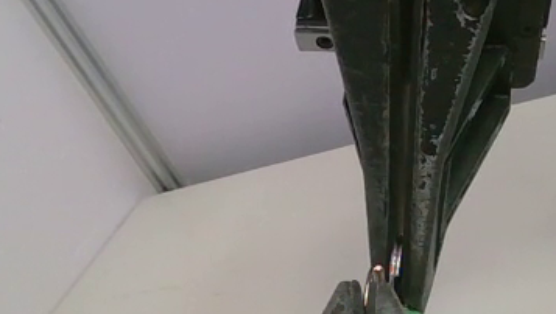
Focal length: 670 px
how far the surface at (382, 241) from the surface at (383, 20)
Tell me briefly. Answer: Around 5.3 cm, point to point.
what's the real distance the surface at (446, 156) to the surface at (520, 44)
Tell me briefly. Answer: Looks like 5.4 cm.
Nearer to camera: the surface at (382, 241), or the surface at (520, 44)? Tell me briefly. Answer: Closer: the surface at (382, 241)
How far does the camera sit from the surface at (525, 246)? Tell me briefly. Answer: The camera is 52.5 cm from the surface at (525, 246).
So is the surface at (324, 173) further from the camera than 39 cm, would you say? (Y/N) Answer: Y.
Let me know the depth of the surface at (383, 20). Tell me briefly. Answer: The depth is 15.2 cm.
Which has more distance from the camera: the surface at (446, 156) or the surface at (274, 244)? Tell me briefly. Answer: The surface at (274, 244) sits farther back.
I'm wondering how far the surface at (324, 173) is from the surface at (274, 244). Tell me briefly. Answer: 12.6 cm or so.
